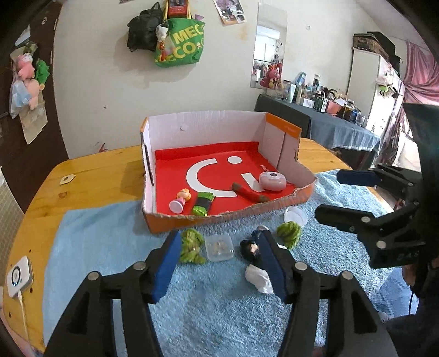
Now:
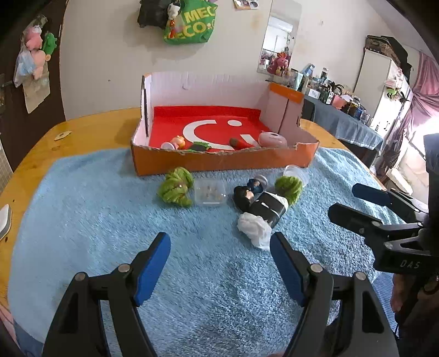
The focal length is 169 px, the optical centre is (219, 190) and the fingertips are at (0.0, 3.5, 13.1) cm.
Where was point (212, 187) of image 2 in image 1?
[221, 242]
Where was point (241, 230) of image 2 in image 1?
[248, 280]
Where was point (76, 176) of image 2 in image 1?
[92, 233]
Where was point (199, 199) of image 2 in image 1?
[211, 256]
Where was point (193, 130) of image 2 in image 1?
[196, 175]
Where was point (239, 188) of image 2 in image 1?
[245, 242]
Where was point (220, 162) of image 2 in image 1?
[226, 218]
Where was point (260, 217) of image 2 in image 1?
[263, 270]
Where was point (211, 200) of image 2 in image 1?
[221, 256]
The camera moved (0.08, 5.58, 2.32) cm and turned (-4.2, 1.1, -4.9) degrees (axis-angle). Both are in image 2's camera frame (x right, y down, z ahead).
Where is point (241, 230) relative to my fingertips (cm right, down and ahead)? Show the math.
Match in image 1: (248, 280)
Lens distortion: too large to triangulate
Depth by eye ≈ 15.8 cm
Right of the camera ≈ 2.1 cm
Down from the camera ≈ 3.9 cm
From the fingertips = (right, down, depth) − fingertips = (2.1, 3.9, 15.8) − (0.0, 3.5, 13.1) = (2.1, 0.4, 2.7) cm
Would the fingertips close on that exact spot? no
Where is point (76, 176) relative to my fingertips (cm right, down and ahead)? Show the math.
Match in image 1: (92, 233)
Lens distortion: too large to triangulate
Depth by eye ≈ 18.2 cm
Right of the camera ≈ -21.1 cm
Down from the camera ≈ -2.0 cm
From the fingertips = (right, down, depth) − fingertips = (-21.1, -2.0, 18.2) − (0.0, 3.5, 13.1) = (-21.1, -5.5, 5.1) cm
Would the fingertips close on that exact spot? no
